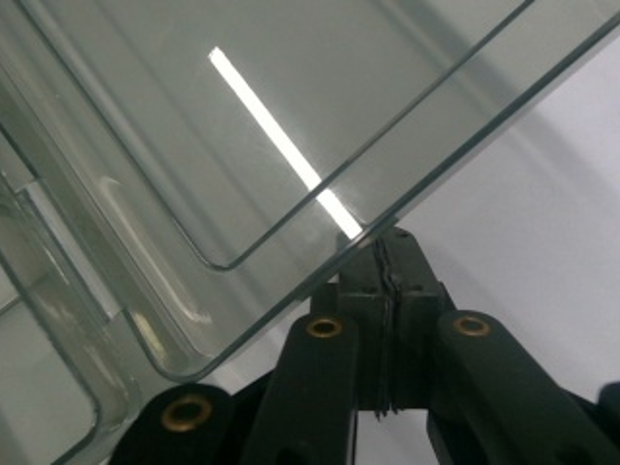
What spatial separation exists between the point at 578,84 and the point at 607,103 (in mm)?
12

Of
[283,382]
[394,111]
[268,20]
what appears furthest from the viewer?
[268,20]

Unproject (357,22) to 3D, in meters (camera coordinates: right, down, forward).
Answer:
(0.012, -0.053, 0.105)

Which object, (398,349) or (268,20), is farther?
(268,20)

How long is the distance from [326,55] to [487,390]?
8.4 centimetres

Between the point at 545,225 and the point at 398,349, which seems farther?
the point at 545,225

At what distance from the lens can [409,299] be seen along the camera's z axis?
0.08 metres

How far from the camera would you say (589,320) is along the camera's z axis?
0.10 meters

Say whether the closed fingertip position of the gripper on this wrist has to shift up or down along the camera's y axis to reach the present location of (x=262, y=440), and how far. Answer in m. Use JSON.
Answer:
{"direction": "down", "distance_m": 0.017}

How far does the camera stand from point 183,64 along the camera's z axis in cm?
11.0

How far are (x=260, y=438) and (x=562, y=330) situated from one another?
0.09 m

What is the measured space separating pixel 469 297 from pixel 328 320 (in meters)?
0.05

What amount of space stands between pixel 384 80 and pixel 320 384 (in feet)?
0.24

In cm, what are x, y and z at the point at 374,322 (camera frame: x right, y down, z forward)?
(1.2, 1.7, 7.9)

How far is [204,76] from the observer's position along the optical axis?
108 millimetres

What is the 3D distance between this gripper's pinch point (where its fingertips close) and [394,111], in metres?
0.04

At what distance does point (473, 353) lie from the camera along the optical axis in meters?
0.06

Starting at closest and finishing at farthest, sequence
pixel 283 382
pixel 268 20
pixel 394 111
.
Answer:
pixel 283 382, pixel 394 111, pixel 268 20

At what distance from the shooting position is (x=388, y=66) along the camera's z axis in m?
0.10

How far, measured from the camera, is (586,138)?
0.367 ft

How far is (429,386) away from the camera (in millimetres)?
78

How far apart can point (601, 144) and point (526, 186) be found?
0.082ft

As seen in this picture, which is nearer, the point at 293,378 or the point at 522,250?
the point at 293,378

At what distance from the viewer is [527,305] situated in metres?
0.10

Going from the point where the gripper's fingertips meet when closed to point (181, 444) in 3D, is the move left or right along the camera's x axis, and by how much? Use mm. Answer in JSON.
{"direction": "left", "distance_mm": 31}

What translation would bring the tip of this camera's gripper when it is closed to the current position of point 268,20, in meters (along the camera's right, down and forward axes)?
(-0.027, -0.070, 0.011)

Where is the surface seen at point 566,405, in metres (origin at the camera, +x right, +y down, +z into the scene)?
(0.033, 0.022, 0.052)
